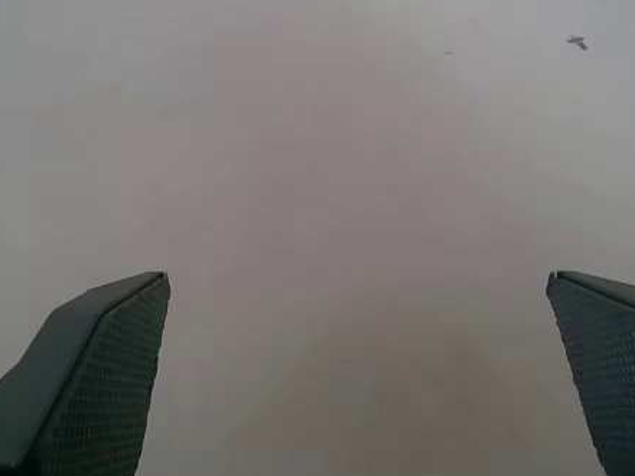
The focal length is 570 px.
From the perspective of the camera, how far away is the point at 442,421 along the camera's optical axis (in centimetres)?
10.3

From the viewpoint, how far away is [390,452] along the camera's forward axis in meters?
0.100

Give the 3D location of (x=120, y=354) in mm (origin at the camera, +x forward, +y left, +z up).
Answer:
(75, 26, -15)

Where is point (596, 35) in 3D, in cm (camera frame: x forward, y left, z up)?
(21.6, -10.5, 7.6)

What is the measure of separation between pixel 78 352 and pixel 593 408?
0.241 feet

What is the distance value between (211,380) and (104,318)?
31mm

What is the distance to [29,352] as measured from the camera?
2.65 inches

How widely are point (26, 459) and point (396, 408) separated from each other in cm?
6.7

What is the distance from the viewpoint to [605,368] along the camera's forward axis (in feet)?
0.273

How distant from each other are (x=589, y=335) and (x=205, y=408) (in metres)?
0.062

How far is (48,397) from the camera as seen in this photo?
61 mm

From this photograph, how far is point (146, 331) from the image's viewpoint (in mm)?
84

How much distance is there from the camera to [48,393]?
61 mm

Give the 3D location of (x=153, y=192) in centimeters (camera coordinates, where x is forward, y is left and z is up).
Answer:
(14.2, 4.1, 1.1)

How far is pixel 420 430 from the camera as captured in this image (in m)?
0.103

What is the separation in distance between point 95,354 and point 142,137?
0.321ft

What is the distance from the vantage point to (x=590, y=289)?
0.290ft
